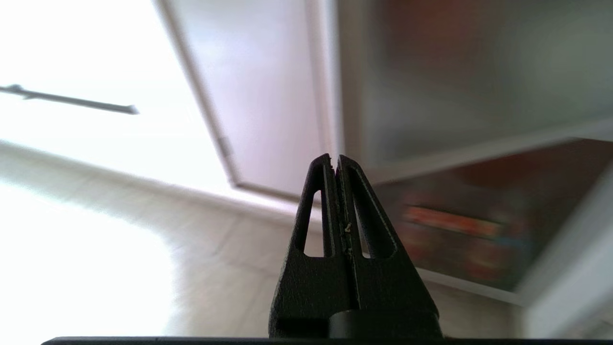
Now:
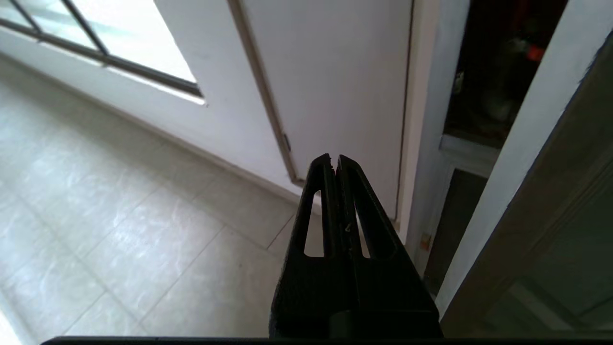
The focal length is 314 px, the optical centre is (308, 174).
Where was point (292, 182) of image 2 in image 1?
[232, 187]
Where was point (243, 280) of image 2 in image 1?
[194, 287]
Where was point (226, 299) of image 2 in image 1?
[179, 309]
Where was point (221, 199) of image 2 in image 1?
[164, 217]
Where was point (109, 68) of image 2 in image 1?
[28, 102]
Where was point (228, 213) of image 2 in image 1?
[172, 229]
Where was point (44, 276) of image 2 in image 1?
out of view
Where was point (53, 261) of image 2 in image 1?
out of view
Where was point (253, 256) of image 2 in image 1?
[202, 263]
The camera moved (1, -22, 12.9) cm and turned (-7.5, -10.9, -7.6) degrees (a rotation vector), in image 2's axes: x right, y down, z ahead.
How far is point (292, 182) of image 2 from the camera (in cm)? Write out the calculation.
Same point in image 1: (232, 187)
Lens distortion: small
Corrected for the turn = (232, 187) rotated by (7.5, 10.9, 7.6) degrees = (295, 140)
Shift in y = 140 - 182 = -42 px
Pixels from centre = 140 - 174 = -34 px
Depth = (focal length * move down - pixels from centre * move ahead) / shift = (314 * (-22) - (-34) * 12.9) / (-42) = (-6908 - (-438.6)) / (-42) = -6469.4 / (-42) = 154.0 cm
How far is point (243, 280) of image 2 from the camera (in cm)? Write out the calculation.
Same point in image 1: (194, 287)
Lens distortion: small
Corrected for the turn = (194, 287) rotated by (7.5, 10.9, 7.6) degrees = (251, 227)
Shift in y = 227 - 280 = -53 px
Pixels from centre = 227 - 174 = 53 px
Depth = (focal length * move down - pixels from centre * move ahead) / shift = (314 * (-22) - 53 * 12.9) / (-53) = (-6908 - 683.7) / (-53) = -7591.7 / (-53) = 143.2 cm
